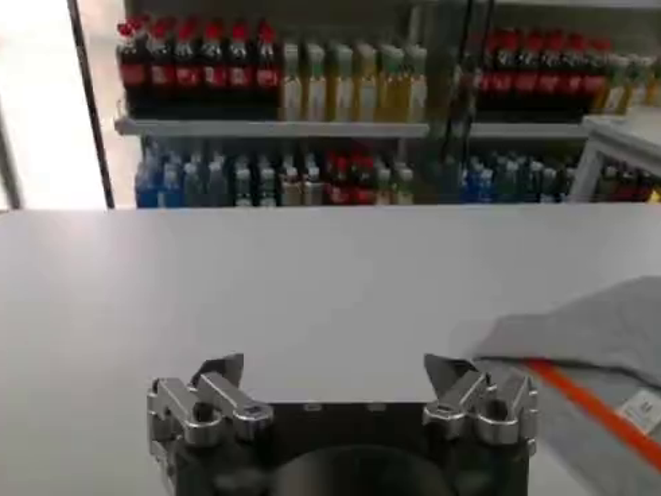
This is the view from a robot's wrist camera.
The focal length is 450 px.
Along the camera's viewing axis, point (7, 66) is 167.0 cm out.
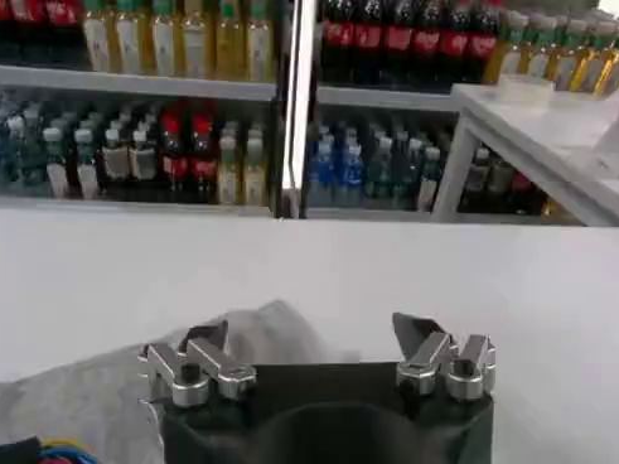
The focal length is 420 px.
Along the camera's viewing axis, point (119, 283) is 25.9 cm out.
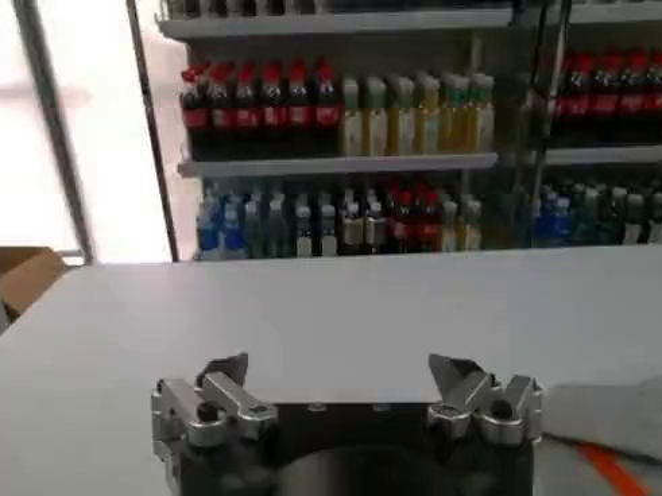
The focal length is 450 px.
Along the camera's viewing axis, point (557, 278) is 48.4 cm out.
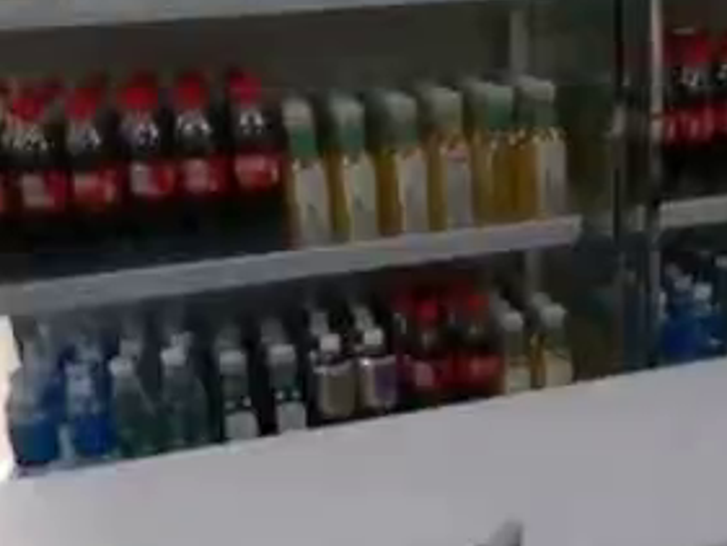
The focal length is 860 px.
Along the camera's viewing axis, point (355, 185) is 125.5 cm out.
